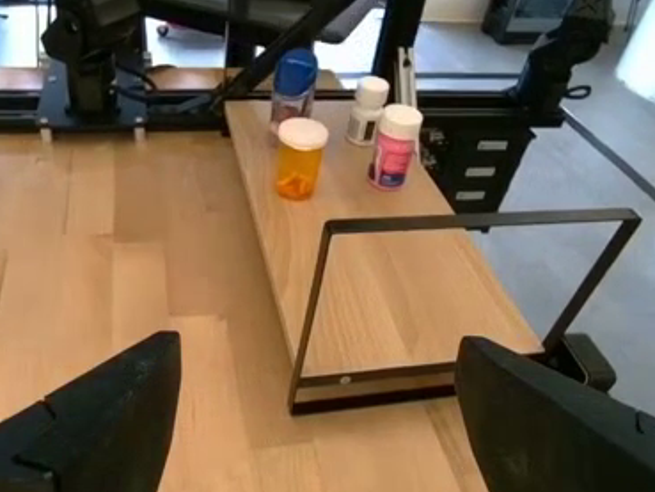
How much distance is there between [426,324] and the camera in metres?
0.472

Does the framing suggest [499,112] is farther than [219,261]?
Yes

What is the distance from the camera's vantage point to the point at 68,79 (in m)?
0.653

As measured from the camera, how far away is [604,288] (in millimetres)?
2107

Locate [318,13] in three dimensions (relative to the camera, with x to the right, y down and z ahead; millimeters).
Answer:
(-12, -272, 679)

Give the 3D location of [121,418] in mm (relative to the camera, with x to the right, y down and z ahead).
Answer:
(-27, 23, 72)

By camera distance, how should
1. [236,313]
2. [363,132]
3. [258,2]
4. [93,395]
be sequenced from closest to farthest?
[93,395] < [236,313] < [363,132] < [258,2]

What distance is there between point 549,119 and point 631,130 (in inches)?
107.57

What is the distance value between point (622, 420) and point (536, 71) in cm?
84.6

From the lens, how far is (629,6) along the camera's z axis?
4199mm

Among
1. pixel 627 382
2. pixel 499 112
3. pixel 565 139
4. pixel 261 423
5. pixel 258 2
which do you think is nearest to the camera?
pixel 261 423

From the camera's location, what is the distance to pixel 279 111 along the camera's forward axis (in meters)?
0.630

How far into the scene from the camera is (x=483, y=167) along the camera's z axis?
2.928ft

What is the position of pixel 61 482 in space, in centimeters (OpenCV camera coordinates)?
(-2.8, 2.5, 5.7)

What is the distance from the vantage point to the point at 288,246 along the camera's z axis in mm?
519

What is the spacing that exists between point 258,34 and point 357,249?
0.558 m

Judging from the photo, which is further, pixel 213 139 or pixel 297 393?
pixel 213 139

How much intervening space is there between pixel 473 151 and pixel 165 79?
455 millimetres

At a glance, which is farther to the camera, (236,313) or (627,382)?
(627,382)

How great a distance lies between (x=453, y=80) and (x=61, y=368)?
127.56 inches

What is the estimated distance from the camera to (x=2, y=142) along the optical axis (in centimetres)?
65.4

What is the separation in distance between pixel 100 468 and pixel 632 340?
6.953ft

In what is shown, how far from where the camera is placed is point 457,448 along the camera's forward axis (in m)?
0.443
